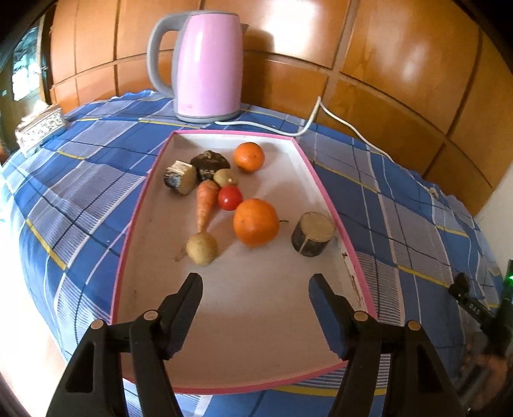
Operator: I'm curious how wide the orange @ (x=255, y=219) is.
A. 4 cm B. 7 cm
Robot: A. 4 cm
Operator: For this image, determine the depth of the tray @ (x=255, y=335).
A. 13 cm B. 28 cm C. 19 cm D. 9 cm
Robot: A. 13 cm
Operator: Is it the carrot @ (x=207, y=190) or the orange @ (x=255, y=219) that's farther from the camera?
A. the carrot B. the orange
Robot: A. the carrot
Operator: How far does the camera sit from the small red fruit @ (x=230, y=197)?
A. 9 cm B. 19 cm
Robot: B. 19 cm
